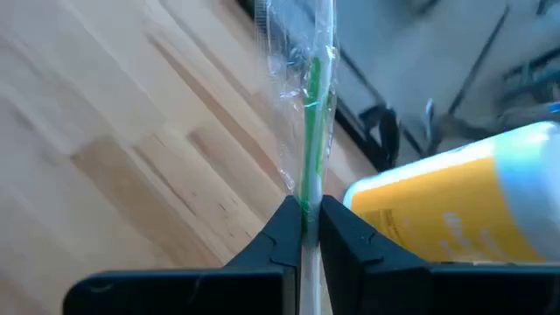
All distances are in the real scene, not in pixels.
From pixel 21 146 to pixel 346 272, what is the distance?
0.868 feet

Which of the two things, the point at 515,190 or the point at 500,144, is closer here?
the point at 515,190

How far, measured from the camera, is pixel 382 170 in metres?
0.40

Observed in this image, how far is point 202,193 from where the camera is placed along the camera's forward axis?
10.91 inches

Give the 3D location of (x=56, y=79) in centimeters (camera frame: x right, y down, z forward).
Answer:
(-19.5, -6.6, 23.7)

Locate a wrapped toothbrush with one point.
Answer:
(314,115)

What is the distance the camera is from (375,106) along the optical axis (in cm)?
42.1

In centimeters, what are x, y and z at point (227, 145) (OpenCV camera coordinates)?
(-6.3, -1.2, 30.4)

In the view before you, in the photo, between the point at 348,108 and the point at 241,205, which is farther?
the point at 348,108

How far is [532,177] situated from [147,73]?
1.100ft

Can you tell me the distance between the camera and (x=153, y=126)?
10.58 inches

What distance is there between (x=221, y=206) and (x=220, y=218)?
11 millimetres

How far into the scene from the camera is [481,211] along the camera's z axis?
0.21 metres

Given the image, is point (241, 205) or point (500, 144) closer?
point (500, 144)

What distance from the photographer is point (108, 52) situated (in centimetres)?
26.4

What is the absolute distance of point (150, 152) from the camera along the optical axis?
261 millimetres

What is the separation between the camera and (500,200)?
20.4cm

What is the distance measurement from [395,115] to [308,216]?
14.61 inches
